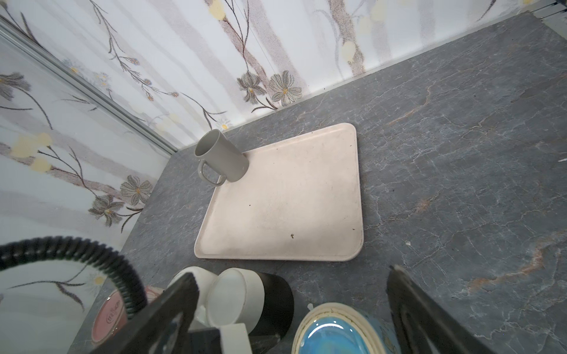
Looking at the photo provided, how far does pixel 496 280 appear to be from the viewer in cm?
21.8

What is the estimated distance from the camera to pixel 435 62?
16.45 inches

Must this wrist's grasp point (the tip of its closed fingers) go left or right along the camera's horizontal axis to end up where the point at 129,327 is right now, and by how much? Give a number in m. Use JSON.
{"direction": "left", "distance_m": 0.049}

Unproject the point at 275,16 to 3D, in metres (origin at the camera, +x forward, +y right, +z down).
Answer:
(0.477, -0.038, -0.344)

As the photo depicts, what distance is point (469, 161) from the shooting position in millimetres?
291

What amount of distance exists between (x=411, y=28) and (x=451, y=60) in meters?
0.124

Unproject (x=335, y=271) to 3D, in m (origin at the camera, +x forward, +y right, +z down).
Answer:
(0.302, 0.067, 0.143)

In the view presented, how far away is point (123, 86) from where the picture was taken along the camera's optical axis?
674 mm

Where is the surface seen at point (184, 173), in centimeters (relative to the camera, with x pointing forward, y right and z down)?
(70.9, -38.0, 1.2)

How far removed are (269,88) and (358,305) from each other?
561 millimetres

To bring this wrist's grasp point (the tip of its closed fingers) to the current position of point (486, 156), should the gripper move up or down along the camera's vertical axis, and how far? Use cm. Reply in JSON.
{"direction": "up", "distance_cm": 6.9}

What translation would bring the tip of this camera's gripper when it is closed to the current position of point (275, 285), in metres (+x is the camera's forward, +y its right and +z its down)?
(0.202, -0.022, 0.109)

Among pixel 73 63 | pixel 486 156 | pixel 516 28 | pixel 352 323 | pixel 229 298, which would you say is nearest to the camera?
pixel 352 323

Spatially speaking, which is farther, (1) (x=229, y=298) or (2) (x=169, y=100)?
(2) (x=169, y=100)

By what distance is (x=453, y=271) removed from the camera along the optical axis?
0.784ft

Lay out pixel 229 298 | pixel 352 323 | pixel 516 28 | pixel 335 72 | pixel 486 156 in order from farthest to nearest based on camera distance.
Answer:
1. pixel 335 72
2. pixel 516 28
3. pixel 486 156
4. pixel 229 298
5. pixel 352 323

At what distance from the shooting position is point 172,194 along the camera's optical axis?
675 millimetres

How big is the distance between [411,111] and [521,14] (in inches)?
10.63

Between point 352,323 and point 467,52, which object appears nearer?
point 352,323

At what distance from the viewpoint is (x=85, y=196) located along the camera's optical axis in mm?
636

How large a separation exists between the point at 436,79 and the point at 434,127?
11.7 cm

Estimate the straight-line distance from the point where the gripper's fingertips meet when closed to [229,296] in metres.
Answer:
0.202

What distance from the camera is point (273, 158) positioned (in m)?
0.507

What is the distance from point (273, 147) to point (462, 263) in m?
0.413

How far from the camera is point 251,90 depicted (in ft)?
2.079

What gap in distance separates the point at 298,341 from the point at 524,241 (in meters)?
0.266

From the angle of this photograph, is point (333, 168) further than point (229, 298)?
Yes
